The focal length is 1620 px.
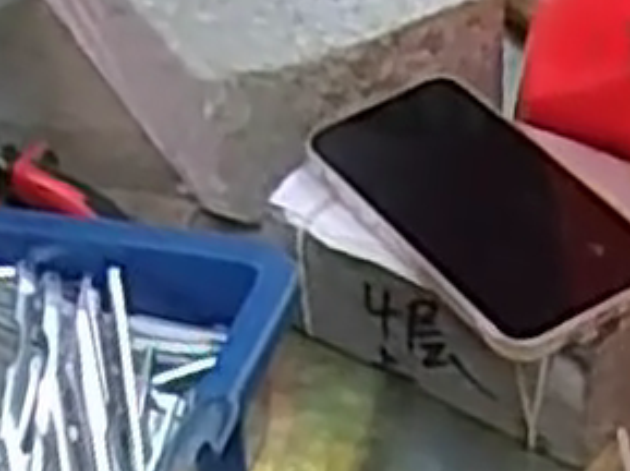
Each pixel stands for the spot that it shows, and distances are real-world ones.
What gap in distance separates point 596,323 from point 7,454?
7.85 inches

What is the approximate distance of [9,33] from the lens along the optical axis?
813 mm

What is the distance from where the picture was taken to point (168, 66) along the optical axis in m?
0.66

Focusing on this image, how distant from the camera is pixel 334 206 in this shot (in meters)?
0.60

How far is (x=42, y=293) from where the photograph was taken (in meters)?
0.58

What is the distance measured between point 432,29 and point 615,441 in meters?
0.19

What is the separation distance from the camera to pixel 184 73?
64.9 cm

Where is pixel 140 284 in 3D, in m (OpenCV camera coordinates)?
(-0.064, 0.018, 0.597)

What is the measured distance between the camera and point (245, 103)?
648 millimetres

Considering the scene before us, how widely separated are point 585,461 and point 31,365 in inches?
7.83

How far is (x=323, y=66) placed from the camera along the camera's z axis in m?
0.66

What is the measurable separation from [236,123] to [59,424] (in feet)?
0.54

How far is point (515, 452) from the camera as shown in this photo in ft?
1.93

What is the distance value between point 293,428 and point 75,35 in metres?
0.29

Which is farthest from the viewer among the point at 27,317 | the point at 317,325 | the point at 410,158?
the point at 410,158

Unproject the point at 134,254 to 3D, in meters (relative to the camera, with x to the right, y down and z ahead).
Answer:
(-0.067, 0.007, 0.599)

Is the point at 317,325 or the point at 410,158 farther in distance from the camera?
the point at 410,158

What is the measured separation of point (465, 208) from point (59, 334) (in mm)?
247

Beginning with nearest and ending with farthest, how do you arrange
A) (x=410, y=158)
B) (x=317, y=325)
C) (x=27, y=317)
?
(x=27, y=317) < (x=317, y=325) < (x=410, y=158)

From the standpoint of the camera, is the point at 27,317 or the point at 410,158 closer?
the point at 27,317

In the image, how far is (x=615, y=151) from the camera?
2.030ft

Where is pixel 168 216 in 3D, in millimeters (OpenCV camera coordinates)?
(-65, -8, 729)
